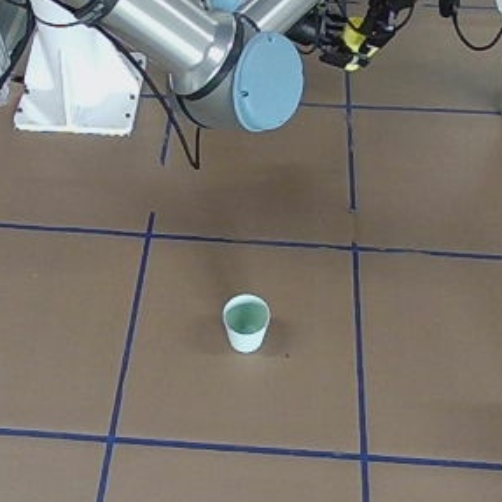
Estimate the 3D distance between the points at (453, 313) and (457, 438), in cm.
23.0
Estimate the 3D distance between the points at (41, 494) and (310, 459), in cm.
41.4
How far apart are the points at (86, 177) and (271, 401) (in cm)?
61.4
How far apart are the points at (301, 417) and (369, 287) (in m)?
0.285
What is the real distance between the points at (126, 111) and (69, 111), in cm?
12.4
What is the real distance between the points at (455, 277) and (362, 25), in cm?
50.2
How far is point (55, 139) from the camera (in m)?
1.399
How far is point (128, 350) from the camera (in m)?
1.115
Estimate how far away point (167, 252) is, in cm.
123.1
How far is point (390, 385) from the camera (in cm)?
107.7
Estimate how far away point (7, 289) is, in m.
1.185
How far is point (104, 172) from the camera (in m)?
1.350
